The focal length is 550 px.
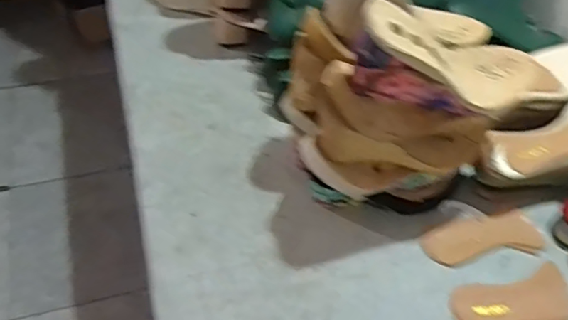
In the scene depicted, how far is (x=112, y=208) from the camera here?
5.255 ft

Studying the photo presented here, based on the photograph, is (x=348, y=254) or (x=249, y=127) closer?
(x=348, y=254)

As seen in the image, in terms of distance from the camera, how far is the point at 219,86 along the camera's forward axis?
0.883 meters

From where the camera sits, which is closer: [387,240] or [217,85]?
[387,240]

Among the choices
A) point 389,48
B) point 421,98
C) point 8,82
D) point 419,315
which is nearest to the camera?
point 389,48

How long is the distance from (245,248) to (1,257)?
961 mm

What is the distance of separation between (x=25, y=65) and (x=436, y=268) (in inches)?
66.83

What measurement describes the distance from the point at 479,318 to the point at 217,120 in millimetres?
464

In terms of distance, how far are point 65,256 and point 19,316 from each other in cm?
18.8

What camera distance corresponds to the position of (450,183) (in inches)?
30.14

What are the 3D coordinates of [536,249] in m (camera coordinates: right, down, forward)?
(0.342, 0.121, 0.725)

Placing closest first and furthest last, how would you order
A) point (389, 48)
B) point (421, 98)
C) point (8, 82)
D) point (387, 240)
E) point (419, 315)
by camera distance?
point (389, 48) → point (421, 98) → point (419, 315) → point (387, 240) → point (8, 82)

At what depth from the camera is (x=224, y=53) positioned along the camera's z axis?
921 millimetres

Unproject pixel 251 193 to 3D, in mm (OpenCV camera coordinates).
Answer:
(-45, 46, 771)

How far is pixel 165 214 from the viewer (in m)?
0.735

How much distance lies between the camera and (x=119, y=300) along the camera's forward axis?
4.606 feet

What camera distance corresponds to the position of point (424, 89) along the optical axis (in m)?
0.548

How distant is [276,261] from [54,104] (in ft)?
4.964

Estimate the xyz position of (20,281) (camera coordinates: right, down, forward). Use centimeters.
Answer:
(-67.3, 31.3, 145.6)

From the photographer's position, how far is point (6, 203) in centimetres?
160.3

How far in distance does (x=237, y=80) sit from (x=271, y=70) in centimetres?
7.2

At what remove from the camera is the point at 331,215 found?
29.44 inches

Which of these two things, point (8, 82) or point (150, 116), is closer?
point (150, 116)
